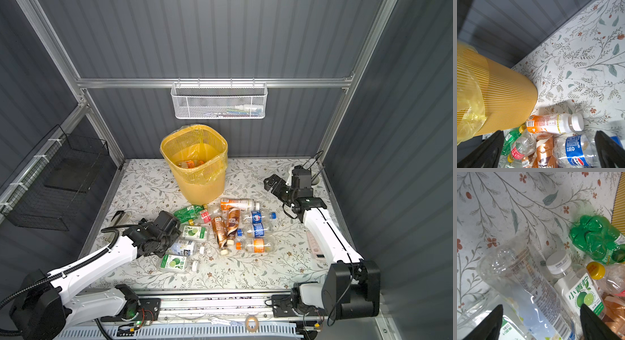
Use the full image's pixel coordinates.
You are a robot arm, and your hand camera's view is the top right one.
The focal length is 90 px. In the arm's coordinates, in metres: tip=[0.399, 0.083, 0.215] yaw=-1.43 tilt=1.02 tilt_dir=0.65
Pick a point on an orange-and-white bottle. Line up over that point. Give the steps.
Orange-and-white bottle: pixel (551, 123)
Spot straight below the gripper: (597, 126)
Offset right in the image ≈ -0.107 m
Offset up in the image ≈ 0.007 m
Image right, in the arm's axes = (cos(yaw), sin(yaw)) = (cos(-1.43), sin(-1.43)) = (0.140, -0.990)
Image up, in the arm's axes = (-sin(yaw), cos(yaw)) = (0.990, 0.140)
Move = offset right × image right + offset up × image up = -0.107 × (0.140, -0.990) + 0.007 × (0.990, 0.140) = (-0.008, 0.107) m
New position = tip + move = (0.399, 0.083) + (-0.008, 0.107) = (0.391, 0.190) m
Length of the move = √((-0.008)² + 0.107²) = 0.107 m
Lined up to begin with (within 0.02 m)? 0.107 ≥ 0.02, so no
